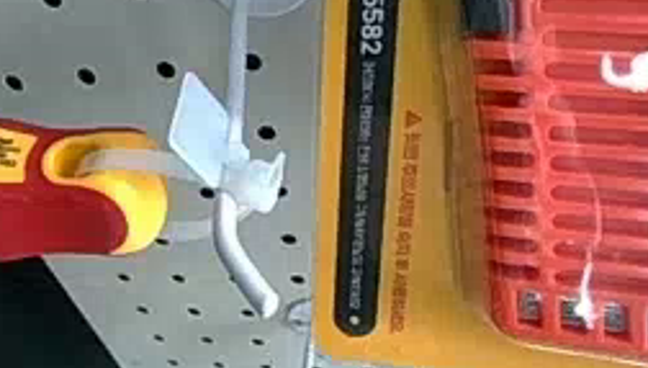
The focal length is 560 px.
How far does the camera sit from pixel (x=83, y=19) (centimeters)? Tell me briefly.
Estimated at 17 centimetres.
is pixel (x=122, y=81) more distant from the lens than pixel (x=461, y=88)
yes
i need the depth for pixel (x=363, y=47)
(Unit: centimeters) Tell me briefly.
Depth: 10 centimetres.
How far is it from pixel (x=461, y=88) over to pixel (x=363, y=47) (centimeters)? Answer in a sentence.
The distance is about 2 centimetres.
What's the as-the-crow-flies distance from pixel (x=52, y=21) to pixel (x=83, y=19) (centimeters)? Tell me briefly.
Straight line: 1 centimetre.
